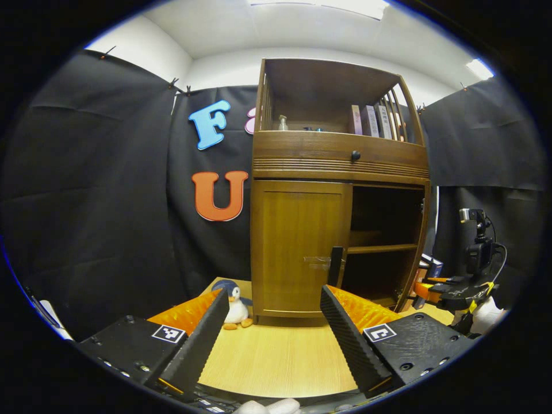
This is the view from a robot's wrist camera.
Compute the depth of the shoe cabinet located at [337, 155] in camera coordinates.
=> 446mm
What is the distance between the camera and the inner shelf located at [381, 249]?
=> 461mm
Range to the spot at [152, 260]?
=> 752mm
